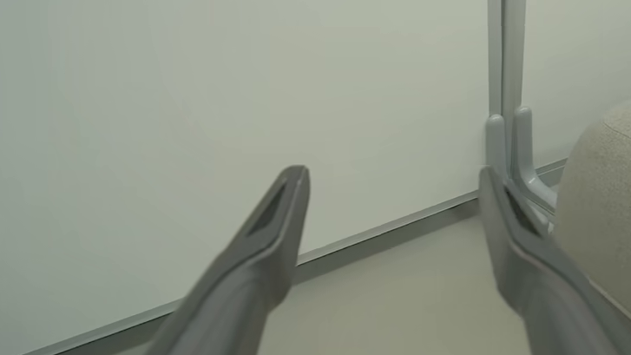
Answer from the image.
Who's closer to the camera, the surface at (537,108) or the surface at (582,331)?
The surface at (582,331).
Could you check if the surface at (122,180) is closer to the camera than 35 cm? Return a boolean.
False
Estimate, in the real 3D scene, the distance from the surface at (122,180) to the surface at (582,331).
Approx. 65.8 cm.
